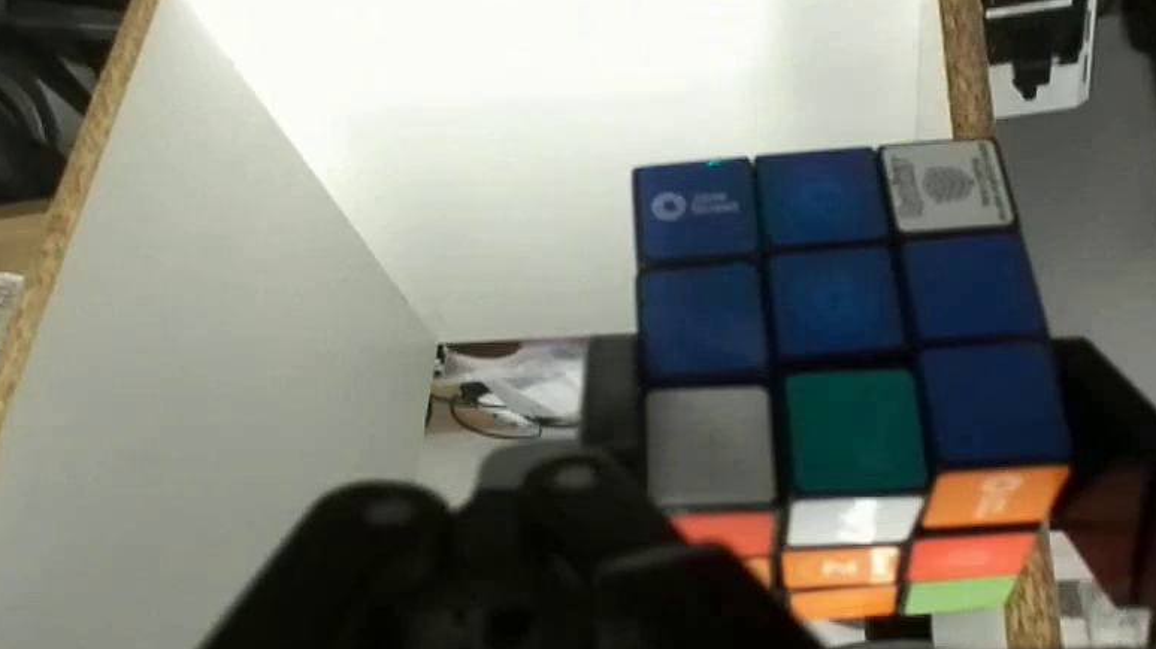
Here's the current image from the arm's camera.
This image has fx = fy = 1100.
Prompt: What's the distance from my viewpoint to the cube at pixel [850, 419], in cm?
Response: approximately 14.4 centimeters

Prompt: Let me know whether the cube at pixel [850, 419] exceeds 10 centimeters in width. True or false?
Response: false

